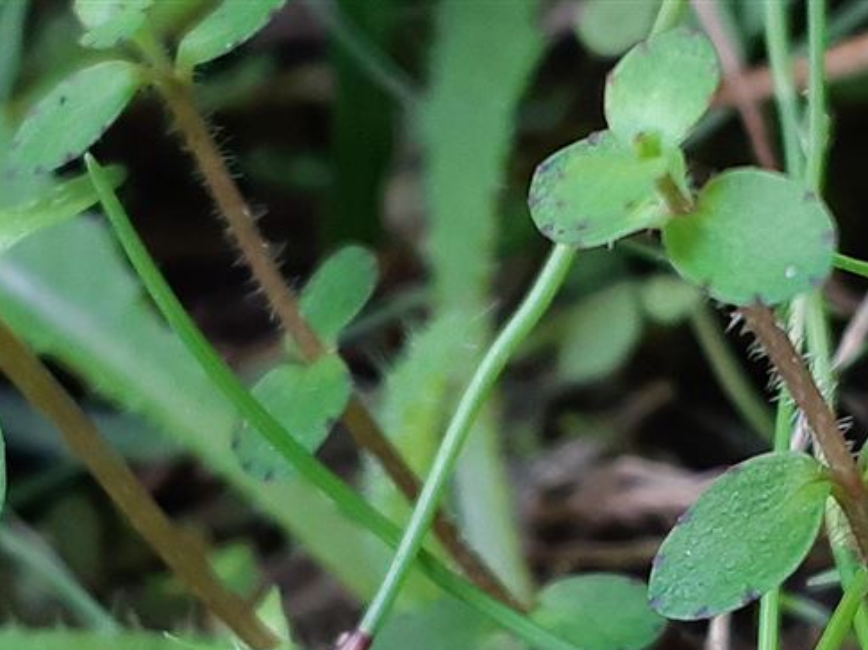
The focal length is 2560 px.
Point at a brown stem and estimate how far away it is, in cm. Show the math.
Position in the image: (300, 325)
Edge pixels: (156, 83), (517, 608)
Apparent span = sqrt((517 - 156)^2 + (608 - 83)^2) = 637 px
True span: about 2.9 cm
Depth = focal length * true span / apparent span = 2560 * 2.9 / 637 = 11.7 cm
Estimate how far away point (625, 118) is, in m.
0.096
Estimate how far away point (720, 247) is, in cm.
9.3
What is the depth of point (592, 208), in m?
0.094
